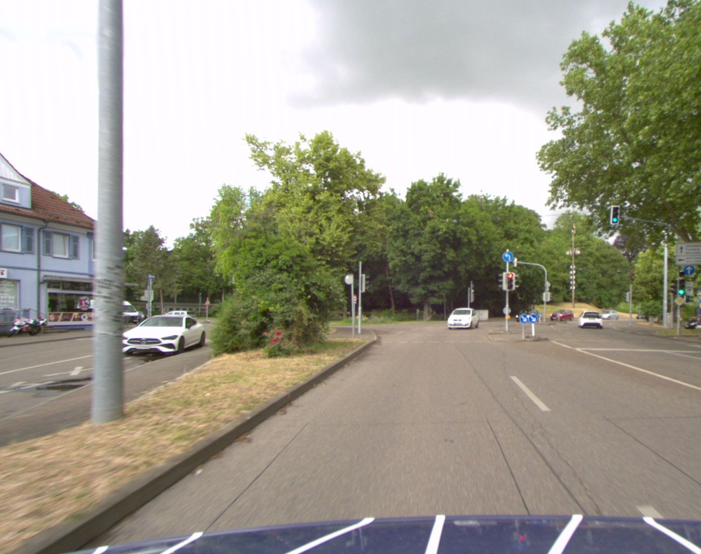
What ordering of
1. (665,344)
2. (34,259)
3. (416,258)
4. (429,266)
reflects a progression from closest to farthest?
(665,344)
(34,259)
(429,266)
(416,258)

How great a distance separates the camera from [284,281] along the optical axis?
12.5 meters

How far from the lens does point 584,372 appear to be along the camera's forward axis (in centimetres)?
860

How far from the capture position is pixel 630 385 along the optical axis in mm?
6983

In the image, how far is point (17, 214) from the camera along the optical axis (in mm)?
29686

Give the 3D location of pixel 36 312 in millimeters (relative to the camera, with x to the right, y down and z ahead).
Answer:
(-19008, 2453, 30625)

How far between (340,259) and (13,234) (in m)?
21.2

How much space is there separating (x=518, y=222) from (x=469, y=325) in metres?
34.4

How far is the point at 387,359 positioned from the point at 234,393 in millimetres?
6274

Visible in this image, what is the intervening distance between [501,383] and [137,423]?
6387mm

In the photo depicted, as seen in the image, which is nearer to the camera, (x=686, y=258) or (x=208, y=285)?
(x=686, y=258)

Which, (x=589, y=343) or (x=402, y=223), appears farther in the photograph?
(x=402, y=223)

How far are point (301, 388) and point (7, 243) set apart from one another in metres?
29.2

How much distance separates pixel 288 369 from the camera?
10419 mm

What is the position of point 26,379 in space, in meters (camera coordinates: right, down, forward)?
(-7.88, 2.66, 12.15)

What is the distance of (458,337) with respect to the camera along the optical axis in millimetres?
20640

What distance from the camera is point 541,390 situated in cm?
716

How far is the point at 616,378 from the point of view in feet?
25.4

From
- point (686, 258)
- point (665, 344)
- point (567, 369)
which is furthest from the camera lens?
point (686, 258)

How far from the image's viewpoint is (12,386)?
1124cm

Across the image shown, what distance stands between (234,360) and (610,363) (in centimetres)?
1063

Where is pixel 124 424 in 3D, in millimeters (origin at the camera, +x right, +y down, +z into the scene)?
(-2874, 1984, 6024)

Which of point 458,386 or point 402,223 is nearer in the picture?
point 458,386
